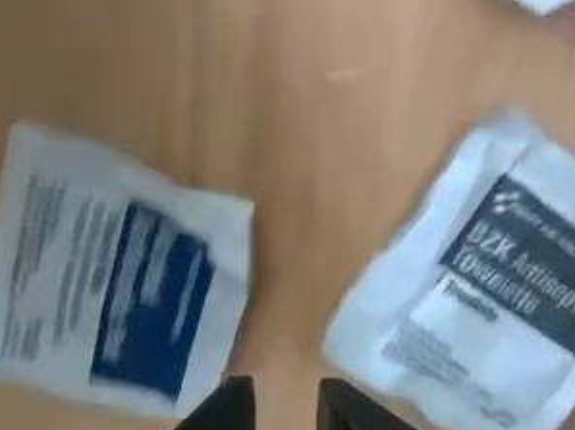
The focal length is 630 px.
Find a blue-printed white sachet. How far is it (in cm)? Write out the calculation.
Pixel: (107, 294)
Opposite edges: (91, 401), (138, 164)
Span in pixels = sqrt((138 - 91)^2 + (401 - 164)^2) = 242 px
Physical span: about 4.6 cm
Depth = focal length * physical span / span in pixels = 630 * 4.6 / 242 = 12.0 cm
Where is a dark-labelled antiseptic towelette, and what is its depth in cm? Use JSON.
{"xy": [514, 294], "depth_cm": 11.9}
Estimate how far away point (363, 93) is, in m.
0.111
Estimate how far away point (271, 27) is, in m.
0.107
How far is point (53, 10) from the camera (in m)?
0.105
